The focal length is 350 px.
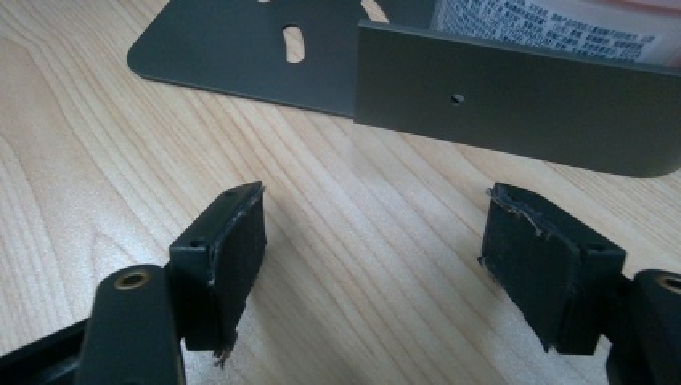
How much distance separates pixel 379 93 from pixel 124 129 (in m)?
0.10

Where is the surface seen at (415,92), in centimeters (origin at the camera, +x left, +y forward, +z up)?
(-2.4, 11.1, 3.2)

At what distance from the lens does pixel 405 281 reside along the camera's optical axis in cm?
10.1

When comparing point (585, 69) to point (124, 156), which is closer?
point (585, 69)

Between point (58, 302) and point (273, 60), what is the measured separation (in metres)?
0.11

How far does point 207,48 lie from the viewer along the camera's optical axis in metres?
0.15

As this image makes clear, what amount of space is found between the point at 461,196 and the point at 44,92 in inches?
6.53

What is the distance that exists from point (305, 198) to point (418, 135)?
0.05 m

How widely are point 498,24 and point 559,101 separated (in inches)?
1.12

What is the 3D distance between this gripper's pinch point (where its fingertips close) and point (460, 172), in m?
0.04

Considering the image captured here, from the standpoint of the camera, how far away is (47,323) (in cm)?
9.6

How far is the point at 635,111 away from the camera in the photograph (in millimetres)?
98

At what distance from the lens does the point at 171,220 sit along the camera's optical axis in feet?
0.36

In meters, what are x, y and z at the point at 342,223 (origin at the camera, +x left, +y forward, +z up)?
(-0.001, 0.111, -0.010)

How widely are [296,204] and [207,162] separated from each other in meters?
0.04

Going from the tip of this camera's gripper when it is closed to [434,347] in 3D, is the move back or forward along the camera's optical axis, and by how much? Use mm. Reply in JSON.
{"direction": "back", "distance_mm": 19}

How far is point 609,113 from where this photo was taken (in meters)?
0.10

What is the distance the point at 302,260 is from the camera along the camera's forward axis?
105mm

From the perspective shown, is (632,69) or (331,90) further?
(331,90)

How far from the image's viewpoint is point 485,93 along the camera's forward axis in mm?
104

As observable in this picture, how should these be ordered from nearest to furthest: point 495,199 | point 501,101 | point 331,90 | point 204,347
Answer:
point 204,347
point 495,199
point 501,101
point 331,90

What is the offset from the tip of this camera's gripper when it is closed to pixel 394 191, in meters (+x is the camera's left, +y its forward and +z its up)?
(-0.009, 0.004, 0.007)

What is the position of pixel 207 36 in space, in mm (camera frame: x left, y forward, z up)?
(58, 152, 69)

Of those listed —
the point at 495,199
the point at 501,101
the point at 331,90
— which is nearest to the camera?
the point at 495,199

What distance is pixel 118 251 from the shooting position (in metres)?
0.11

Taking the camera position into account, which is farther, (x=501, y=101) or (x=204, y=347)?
(x=501, y=101)

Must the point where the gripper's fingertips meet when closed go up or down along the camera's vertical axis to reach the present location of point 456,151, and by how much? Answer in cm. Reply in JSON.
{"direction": "up", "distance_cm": 2.1}
